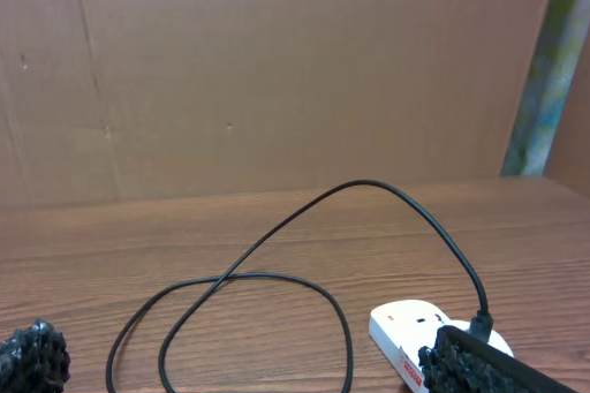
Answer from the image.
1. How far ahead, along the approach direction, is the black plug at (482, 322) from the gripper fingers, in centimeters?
11.8 centimeters in the pointing direction.
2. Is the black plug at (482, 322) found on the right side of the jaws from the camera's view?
Yes
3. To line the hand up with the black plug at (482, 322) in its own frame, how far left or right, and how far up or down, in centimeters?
Go 14.9 centimeters right and 9.8 centimeters down.
